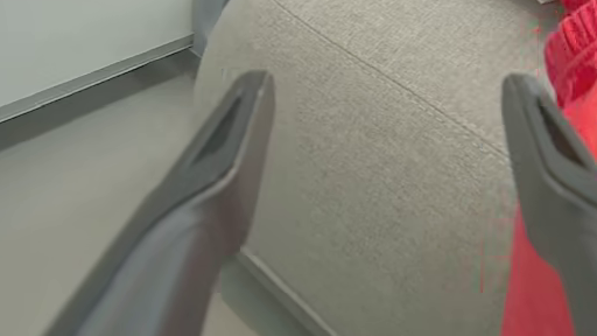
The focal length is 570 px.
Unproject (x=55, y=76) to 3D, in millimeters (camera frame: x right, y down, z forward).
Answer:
(-264, -102, 648)

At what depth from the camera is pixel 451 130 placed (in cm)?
32.9

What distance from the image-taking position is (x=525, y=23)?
36.1 cm

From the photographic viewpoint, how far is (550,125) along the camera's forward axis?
8.8 centimetres

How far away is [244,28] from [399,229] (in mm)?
181

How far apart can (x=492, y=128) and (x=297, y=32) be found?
148 millimetres

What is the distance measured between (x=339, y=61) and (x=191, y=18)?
1.393 feet

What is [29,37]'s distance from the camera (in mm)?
594

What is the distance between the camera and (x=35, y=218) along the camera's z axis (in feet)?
2.072

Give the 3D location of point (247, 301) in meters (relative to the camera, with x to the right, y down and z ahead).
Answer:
(-0.046, 0.127, 0.600)

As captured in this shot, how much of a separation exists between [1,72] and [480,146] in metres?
0.497

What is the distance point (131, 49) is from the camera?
0.702 meters

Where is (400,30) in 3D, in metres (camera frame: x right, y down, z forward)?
(0.067, -0.090, 0.362)

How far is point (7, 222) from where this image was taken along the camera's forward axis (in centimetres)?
62.4

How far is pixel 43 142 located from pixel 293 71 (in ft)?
1.410

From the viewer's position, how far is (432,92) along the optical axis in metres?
0.339

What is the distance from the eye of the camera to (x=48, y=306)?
570 millimetres
